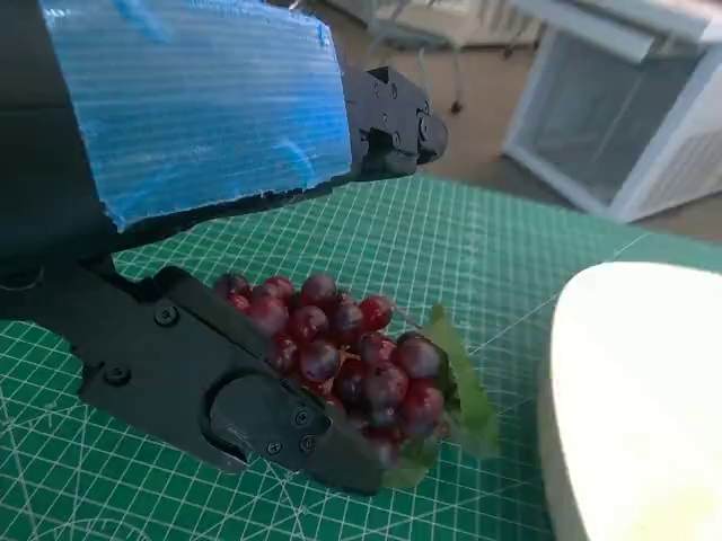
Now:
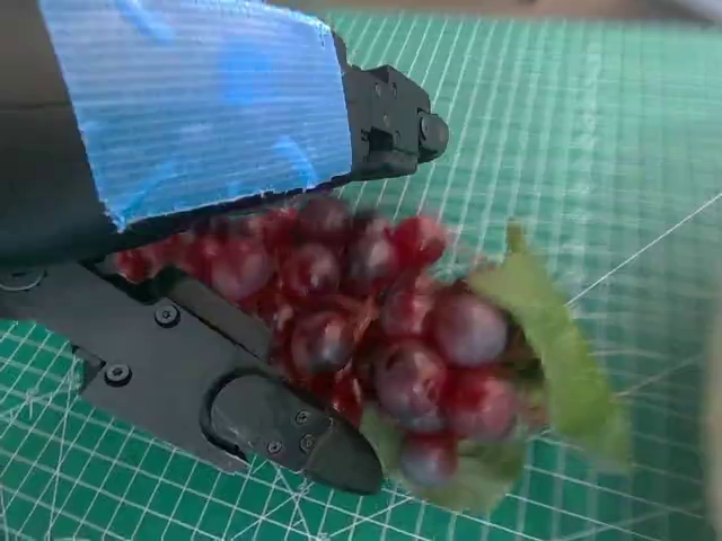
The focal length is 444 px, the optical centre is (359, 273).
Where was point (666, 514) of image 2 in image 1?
[519, 486]
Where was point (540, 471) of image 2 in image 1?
[446, 462]
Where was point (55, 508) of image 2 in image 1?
[79, 496]
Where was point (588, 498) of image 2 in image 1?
[476, 477]
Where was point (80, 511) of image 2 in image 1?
[102, 498]
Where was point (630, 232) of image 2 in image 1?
[497, 319]
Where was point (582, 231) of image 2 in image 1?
[469, 316]
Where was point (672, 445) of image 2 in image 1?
[522, 446]
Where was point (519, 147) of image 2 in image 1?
[427, 259]
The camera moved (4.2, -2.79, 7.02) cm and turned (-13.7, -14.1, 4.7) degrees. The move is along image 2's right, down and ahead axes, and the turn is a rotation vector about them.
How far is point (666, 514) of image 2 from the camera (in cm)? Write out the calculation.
Match in image 1: (519, 486)
Lens distortion: small
With the camera's turn undone = (519, 486) rotated by (13.7, 14.1, -4.7) degrees = (652, 366)
Disparity in y = 366 - 514 = -148 px
Pixels from centre = 366 - 273 = 93 px
Depth = (focal length * move down - pixels from centre * move ahead) / disparity = (444 * (-2.79) - 93 * 7.02) / (-148) = (-1238.76 - 652.86) / (-148) = -1891.62 / (-148) = 12.8 cm
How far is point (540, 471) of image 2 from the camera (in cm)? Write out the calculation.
Match in image 1: (446, 462)
Lens distortion: small
With the camera's turn undone = (446, 462) rotated by (13.7, 14.1, -4.7) degrees = (569, 344)
Disparity in y = 344 - 471 = -127 px
Pixels from centre = 344 - 273 = 71 px
Depth = (focal length * move down - pixels from centre * move ahead) / disparity = (444 * (-2.79) - 71 * 7.02) / (-127) = (-1238.76 - 498.42) / (-127) = -1737.18 / (-127) = 13.7 cm
